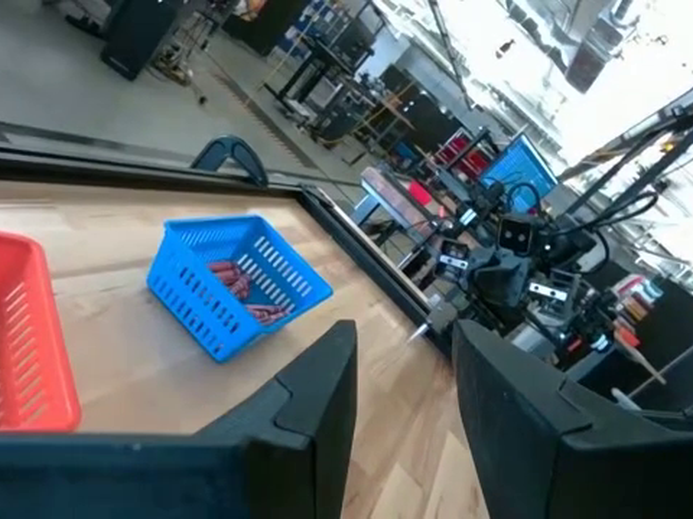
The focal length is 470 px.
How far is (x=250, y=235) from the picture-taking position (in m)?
0.483

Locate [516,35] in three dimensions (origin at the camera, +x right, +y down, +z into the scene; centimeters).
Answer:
(157.0, -207.6, 424.3)

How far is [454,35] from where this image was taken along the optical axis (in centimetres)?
454.5

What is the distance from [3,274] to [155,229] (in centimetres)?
20.6

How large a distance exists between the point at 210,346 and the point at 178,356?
2.6 cm

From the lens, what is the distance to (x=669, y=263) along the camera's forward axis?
14.155ft

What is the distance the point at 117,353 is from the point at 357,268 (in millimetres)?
498

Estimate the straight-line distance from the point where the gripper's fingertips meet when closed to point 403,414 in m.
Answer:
0.429

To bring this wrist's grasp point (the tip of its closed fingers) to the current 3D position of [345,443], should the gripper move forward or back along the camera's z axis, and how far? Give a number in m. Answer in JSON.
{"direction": "back", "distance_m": 0.025}

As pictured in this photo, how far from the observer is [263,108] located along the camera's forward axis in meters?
5.401

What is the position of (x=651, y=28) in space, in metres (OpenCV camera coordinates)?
(2.110, -1.602, 3.115)

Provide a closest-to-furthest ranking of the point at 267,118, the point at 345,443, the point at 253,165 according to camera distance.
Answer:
the point at 345,443
the point at 253,165
the point at 267,118

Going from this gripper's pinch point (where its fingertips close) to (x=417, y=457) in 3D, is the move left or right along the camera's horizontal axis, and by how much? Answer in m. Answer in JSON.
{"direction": "right", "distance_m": 0.056}

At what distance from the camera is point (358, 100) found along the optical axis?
5.383m

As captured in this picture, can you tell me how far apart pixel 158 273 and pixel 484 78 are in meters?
4.746

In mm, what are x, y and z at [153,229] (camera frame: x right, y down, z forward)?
(-178, -27, 442)

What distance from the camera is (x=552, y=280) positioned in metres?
0.563

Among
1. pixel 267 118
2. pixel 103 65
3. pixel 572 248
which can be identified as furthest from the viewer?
pixel 267 118

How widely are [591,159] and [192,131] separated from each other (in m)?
3.228

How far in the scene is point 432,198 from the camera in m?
2.185

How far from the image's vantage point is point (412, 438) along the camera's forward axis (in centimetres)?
48.2

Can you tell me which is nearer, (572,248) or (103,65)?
(572,248)

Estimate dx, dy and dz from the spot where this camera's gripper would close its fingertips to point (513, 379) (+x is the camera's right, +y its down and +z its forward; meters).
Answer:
(0.012, -0.001, -0.035)

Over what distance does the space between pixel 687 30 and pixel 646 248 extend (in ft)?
6.755

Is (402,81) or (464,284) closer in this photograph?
(464,284)

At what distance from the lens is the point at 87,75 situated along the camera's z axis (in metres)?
2.891

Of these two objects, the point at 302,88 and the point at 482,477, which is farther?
the point at 302,88
